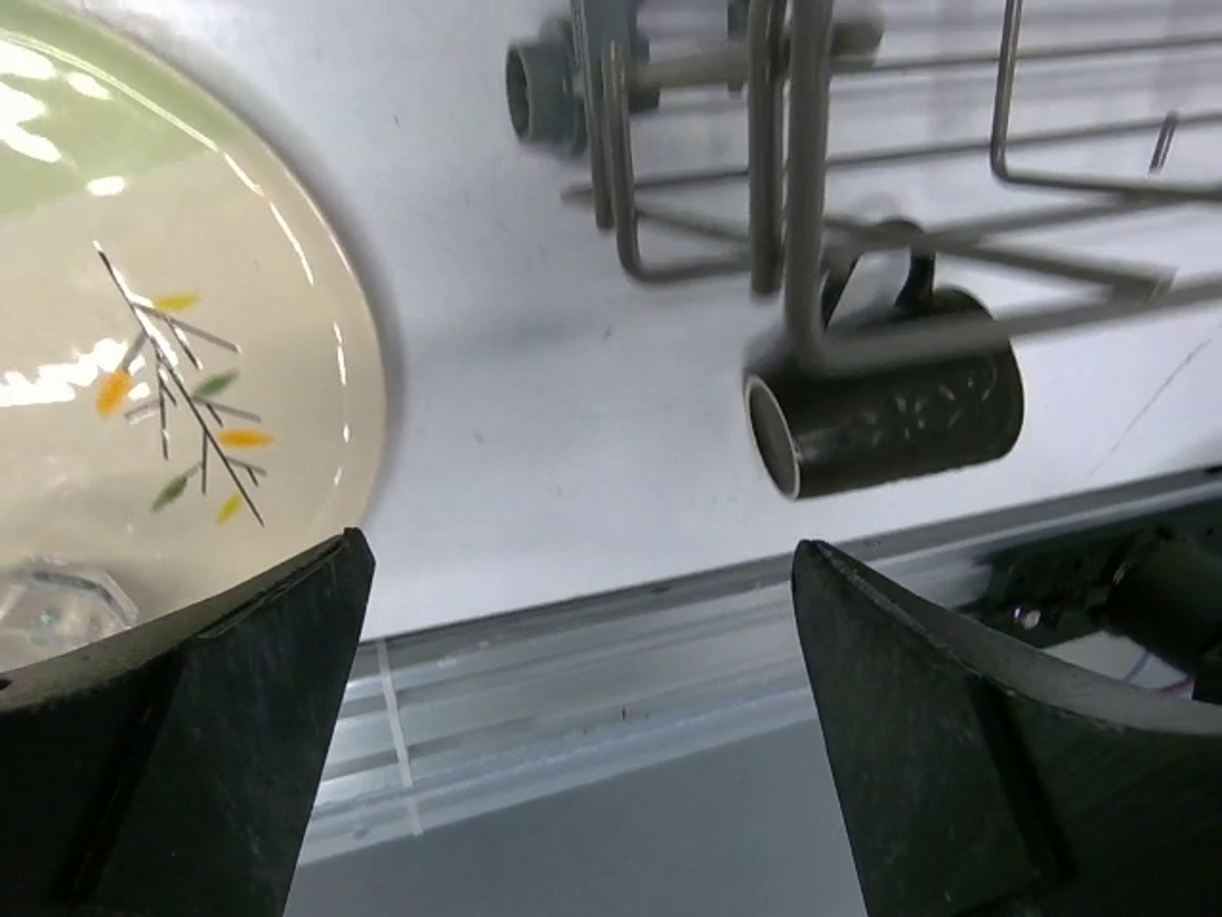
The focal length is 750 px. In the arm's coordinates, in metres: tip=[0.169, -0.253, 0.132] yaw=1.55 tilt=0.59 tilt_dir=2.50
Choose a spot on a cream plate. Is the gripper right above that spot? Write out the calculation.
Cream plate: at (172, 363)
Spot straight below the gripper: (461, 379)
Error right in the image ≈ -0.085 m
Error up in the image ≈ 0.015 m
Image right, in the arm's axes = (cos(yaw), sin(yaw)) = (cos(1.55), sin(1.55)) = (0.021, 1.000)
Image up, in the arm's axes = (-sin(yaw), cos(yaw)) = (-1.000, 0.021)
Move = error right × image right + error up × image up = -0.085 × (0.021, 1.000) + 0.015 × (-1.000, 0.021) = (-0.017, -0.085) m
Goal = tip + move = (0.169, -0.253) + (-0.017, -0.085) = (0.152, -0.338) m
Length of the move = √((-0.017)² + (-0.085)²) = 0.087 m
Lined up (within 0.02 m)? 0.087 ≥ 0.02, so no
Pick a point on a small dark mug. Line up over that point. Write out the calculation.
Small dark mug: at (883, 411)
Spot straight below the gripper: (461, 379)
Error right in the image ≈ 0.131 m
Error up in the image ≈ -0.007 m
Image right, in the arm's axes = (cos(yaw), sin(yaw)) = (cos(1.55), sin(1.55)) = (0.021, 1.000)
Image up, in the arm's axes = (-sin(yaw), cos(yaw)) = (-1.000, 0.021)
Move = error right × image right + error up × image up = 0.131 × (0.021, 1.000) + (-0.007) × (-1.000, 0.021) = (0.010, 0.131) m
Goal = tip + move = (0.169, -0.253) + (0.010, 0.131) = (0.179, -0.122) m
Length of the move = √(0.010² + 0.131²) = 0.131 m
Lined up to begin with (within 0.02 m)? 0.131 ≥ 0.02, so no
